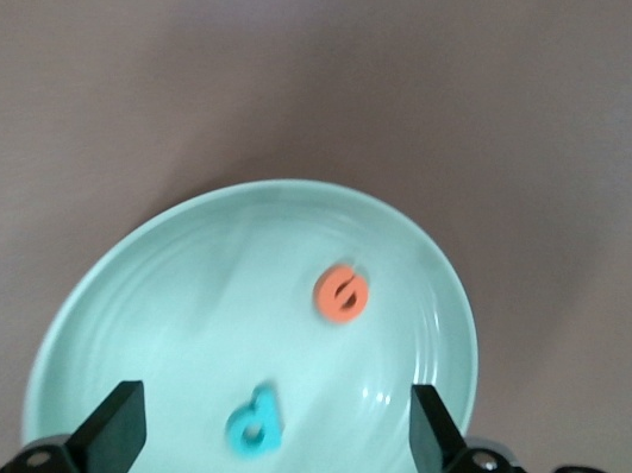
Give the along-axis distance from the fingertip plane to the round mint-green plate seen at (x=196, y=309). Answer in a sentence. -> Projected onto the approach axis, the distance from the fingertips to the round mint-green plate comes to 4.3 centimeters.
need to line the fingers up with the round mint-green plate, which way, left or right? Answer in a sentence. -> To center on the round mint-green plate, the arm must translate left.
Find the gripper-frame vertical offset from the pointing axis to the round mint-green plate. Answer in a sentence. -> In the wrist view, the vertical jog that puts the tool tip in line with the round mint-green plate is 1.8 centimeters up.
